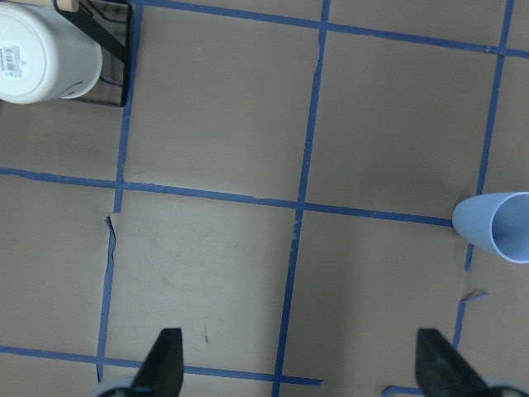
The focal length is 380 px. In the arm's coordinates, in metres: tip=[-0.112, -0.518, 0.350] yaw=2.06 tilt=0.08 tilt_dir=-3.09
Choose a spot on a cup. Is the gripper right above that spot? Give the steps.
Cup: pixel (502, 236)
Spot straight below the gripper: (267, 234)
Offset right in the image ≈ 0.293 m
Offset up in the image ≈ -0.001 m
Image right, in the arm's axes = (cos(yaw), sin(yaw)) = (cos(2.06), sin(2.06)) = (-0.470, 0.883)
Image up, in the arm's axes = (-sin(yaw), cos(yaw)) = (-0.883, -0.470)
Move = offset right × image right + offset up × image up = 0.293 × (-0.470, 0.883) + (-0.001) × (-0.883, -0.470) = (-0.137, 0.259) m
Goal = tip + move = (-0.112, -0.518) + (-0.137, 0.259) = (-0.249, -0.259) m
Length of the move = √((-0.137)² + 0.259²) = 0.293 m
Lined up (within 0.02 m)? 0.293 ≥ 0.02, so no
